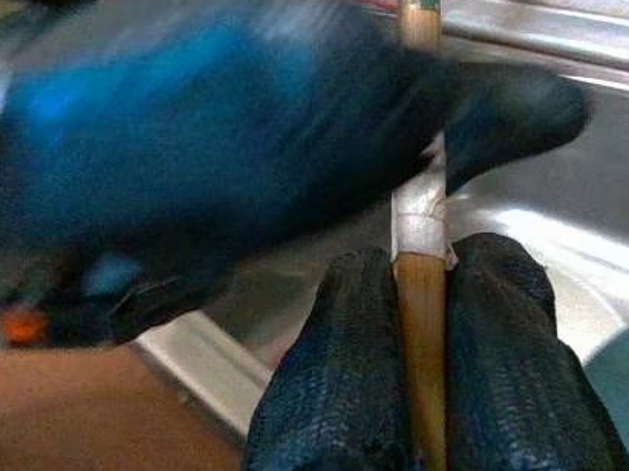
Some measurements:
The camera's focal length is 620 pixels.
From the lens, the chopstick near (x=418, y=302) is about 82 millimetres away.
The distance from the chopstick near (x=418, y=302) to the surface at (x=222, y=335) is 204 millimetres.
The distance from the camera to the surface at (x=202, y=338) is 275 millimetres.
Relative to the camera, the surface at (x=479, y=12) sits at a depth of 591 millimetres.
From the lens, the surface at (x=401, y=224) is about 86 millimetres away.
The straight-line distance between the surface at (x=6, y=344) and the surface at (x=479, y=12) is 569 millimetres.
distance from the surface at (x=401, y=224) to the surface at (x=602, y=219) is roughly 478 millimetres
